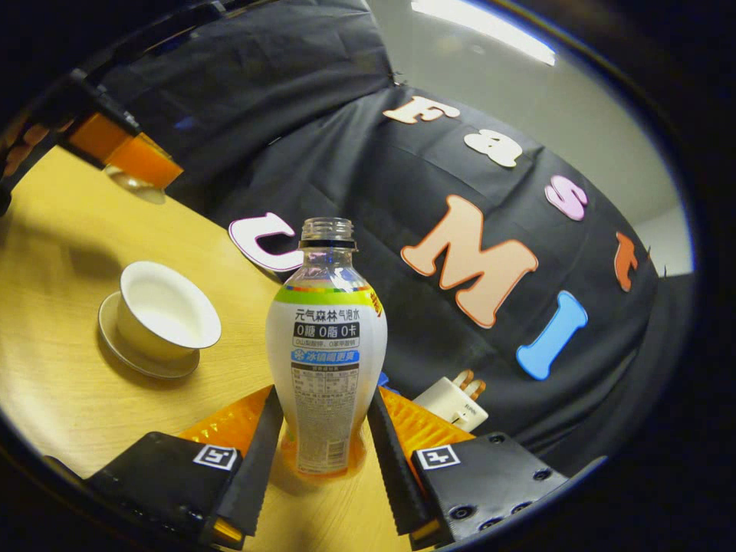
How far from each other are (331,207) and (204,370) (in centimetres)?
86.2

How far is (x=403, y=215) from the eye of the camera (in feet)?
2.812

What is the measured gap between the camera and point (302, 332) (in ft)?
0.316

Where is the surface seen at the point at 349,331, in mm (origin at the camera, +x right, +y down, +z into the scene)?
(-7, 26, 99)

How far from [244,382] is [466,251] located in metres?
0.729

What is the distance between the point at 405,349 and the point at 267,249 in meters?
0.667

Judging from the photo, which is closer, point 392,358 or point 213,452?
point 213,452

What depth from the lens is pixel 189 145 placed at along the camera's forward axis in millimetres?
550

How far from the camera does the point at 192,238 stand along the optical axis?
0.478 meters

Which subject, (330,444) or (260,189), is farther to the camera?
(260,189)

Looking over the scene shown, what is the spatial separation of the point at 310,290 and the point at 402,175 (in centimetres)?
92.9

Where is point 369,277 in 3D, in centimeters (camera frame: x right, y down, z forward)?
(0.5, 0.7, 83.9)

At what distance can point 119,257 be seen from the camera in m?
0.190

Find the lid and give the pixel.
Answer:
[136, 185]

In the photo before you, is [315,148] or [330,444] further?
[315,148]

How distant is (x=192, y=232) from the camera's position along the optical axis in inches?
20.15

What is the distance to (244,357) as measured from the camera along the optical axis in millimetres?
297

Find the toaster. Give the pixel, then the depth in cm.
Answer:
(455, 402), 42.9 cm

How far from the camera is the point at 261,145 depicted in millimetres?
815

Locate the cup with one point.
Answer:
[168, 310]

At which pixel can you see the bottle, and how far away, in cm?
(326, 345), 9.6 cm
